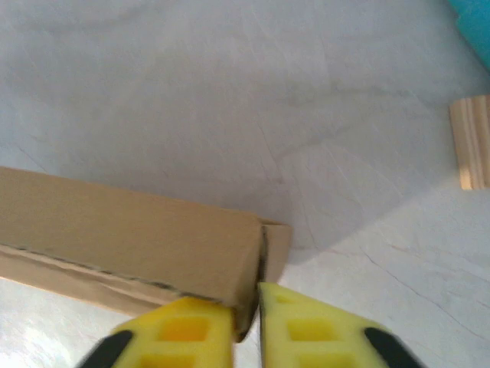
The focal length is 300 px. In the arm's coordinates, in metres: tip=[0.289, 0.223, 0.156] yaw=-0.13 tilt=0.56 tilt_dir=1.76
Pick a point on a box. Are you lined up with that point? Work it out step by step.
Box: pixel (125, 251)
Where the gripper would land: (282, 243)
Offset right in the image ≈ -0.034 m
Offset up in the image ≈ 0.016 m, ignoring height (the point only appears below the landing spot because of the viewpoint)
Image right, in the arm's axes = (cos(yaw), sin(yaw)) = (cos(-0.13), sin(-0.13)) = (0.992, -0.130)
Image up, in the arm's axes = (-sin(yaw), cos(yaw)) = (0.130, 0.992)
Move = offset right × image right + offset up × image up = -0.034 × (0.992, -0.130) + 0.016 × (0.130, 0.992) = (-0.032, 0.020) m
Target = tip + move = (0.289, 0.223) + (-0.032, 0.020) = (0.257, 0.243) m
Length of the move = √((-0.032)² + 0.020²) = 0.038 m
Lined up (within 0.02 m)? 0.038 ≥ 0.02, so no
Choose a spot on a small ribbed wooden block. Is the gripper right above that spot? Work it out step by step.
Small ribbed wooden block: pixel (470, 113)
Where the gripper would land: (282, 243)
Offset right in the image ≈ 0.126 m
Offset up in the image ≈ 0.087 m
Image right, in the arm's axes = (cos(yaw), sin(yaw)) = (cos(-0.13), sin(-0.13)) = (0.992, -0.130)
Image up, in the arm's axes = (-sin(yaw), cos(yaw)) = (0.130, 0.992)
Move = offset right × image right + offset up × image up = 0.126 × (0.992, -0.130) + 0.087 × (0.130, 0.992) = (0.136, 0.070) m
Target = tip + move = (0.289, 0.223) + (0.136, 0.070) = (0.425, 0.293) m
Length of the move = √(0.136² + 0.070²) = 0.153 m
Lined up (within 0.02 m)? 0.153 ≥ 0.02, so no
